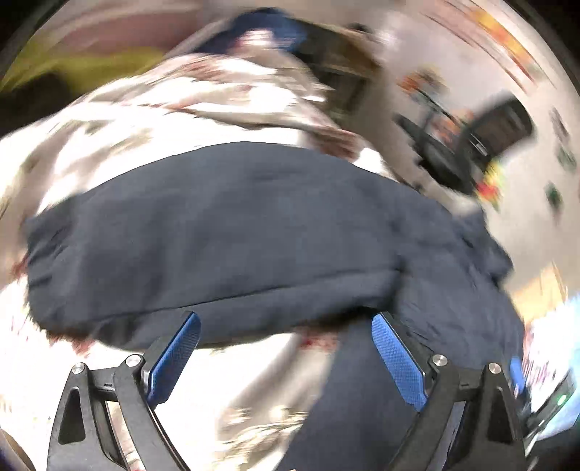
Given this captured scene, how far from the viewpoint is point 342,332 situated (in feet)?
0.569

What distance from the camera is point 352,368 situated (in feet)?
0.478

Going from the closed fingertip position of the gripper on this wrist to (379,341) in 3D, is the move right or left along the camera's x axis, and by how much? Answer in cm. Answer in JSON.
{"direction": "right", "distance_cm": 4.6}

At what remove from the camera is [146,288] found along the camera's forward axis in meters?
0.116

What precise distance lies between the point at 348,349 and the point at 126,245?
0.586ft

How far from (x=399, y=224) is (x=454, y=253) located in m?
0.135

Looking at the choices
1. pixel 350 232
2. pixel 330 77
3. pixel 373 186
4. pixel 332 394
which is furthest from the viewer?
pixel 330 77

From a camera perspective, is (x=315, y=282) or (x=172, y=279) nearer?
(x=172, y=279)

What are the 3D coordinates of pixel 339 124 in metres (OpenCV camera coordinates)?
(0.355, -0.867, 1.294)

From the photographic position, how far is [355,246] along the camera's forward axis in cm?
17.8

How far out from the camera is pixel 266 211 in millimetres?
159

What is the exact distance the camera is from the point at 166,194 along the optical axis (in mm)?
138

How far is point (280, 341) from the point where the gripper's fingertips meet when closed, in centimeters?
3.8

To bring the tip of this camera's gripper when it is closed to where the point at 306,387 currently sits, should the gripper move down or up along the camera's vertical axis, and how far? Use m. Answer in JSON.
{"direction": "down", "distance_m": 0.067}

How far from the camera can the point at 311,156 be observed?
0.722 feet

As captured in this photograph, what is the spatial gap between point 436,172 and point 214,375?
1.081m

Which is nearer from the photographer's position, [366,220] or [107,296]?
[107,296]

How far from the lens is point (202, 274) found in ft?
0.418

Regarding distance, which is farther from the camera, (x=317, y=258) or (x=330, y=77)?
(x=330, y=77)

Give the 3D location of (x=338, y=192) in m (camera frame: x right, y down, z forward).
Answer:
(0.050, -0.058, 0.206)

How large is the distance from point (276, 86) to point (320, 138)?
0.383 feet

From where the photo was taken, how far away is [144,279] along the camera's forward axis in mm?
116

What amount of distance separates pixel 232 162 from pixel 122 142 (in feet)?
0.386

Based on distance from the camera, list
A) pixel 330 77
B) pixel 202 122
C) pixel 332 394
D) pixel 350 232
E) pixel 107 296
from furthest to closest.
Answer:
pixel 330 77 > pixel 202 122 > pixel 350 232 > pixel 332 394 > pixel 107 296

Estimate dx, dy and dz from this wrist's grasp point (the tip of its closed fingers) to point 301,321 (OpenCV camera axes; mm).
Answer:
(10, 10, 10)

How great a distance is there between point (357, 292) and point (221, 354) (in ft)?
0.347

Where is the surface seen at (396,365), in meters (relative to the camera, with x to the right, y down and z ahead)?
(0.046, 0.048, 0.078)
